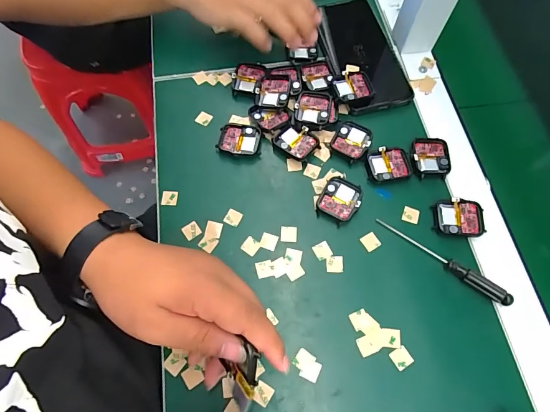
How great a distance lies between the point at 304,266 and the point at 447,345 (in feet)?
0.46

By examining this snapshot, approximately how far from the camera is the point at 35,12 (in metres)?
0.42

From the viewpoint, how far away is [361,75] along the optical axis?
15.67 inches

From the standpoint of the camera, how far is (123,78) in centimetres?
89.3

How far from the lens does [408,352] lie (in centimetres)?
30.6

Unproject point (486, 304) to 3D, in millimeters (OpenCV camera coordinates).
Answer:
(188, 88, 318)

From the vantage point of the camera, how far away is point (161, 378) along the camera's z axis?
0.30m

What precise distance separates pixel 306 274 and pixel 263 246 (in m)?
0.05

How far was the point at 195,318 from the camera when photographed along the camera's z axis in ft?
0.79

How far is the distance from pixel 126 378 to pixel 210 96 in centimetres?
30.2

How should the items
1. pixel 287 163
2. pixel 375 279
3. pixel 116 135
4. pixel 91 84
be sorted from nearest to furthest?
pixel 375 279, pixel 287 163, pixel 91 84, pixel 116 135

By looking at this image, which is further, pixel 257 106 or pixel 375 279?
pixel 257 106

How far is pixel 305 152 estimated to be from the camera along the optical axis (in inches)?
14.80

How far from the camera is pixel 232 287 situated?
0.25 m

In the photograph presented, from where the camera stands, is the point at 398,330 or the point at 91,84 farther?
the point at 91,84

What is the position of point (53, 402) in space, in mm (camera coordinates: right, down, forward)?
(-143, 128, 229)

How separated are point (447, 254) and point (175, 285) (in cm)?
25.0

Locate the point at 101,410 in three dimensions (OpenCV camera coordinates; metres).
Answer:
(-0.124, 0.146, 0.253)

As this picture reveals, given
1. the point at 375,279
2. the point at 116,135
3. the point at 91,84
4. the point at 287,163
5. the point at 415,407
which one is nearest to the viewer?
the point at 415,407

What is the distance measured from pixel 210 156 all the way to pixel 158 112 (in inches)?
3.38

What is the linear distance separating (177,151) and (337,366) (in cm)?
26.9

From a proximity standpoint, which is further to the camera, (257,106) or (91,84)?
(91,84)

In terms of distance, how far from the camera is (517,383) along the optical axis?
0.936ft
